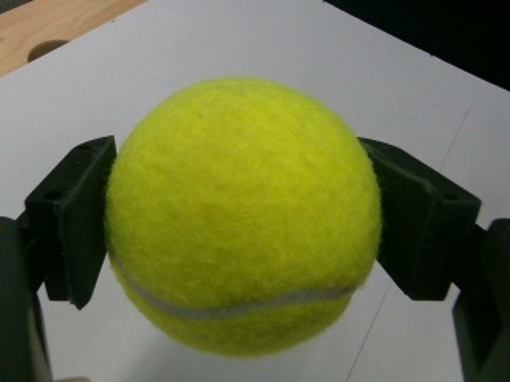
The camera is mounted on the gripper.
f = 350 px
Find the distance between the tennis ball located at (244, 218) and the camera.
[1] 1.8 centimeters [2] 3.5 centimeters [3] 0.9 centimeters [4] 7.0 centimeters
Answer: 4
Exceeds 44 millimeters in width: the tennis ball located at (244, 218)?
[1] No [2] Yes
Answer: 2
